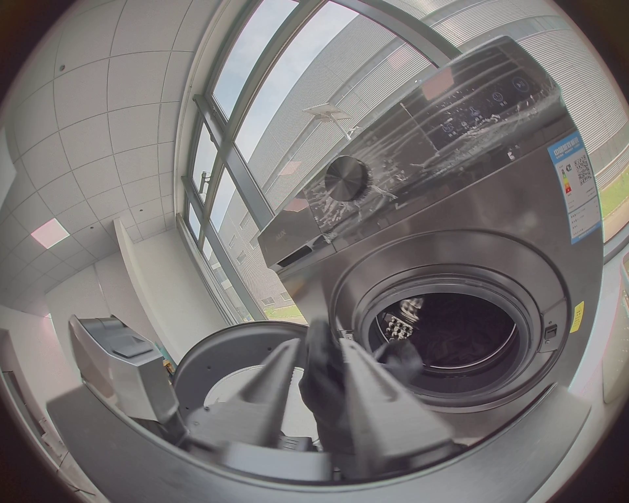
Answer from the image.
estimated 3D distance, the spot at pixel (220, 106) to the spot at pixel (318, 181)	2056 millimetres
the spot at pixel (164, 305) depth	2592 millimetres
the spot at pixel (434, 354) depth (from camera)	343 millimetres
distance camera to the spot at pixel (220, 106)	1327 millimetres
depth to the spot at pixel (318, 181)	252 millimetres
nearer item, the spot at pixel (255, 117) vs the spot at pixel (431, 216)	the spot at pixel (431, 216)
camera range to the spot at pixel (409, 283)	226 millimetres
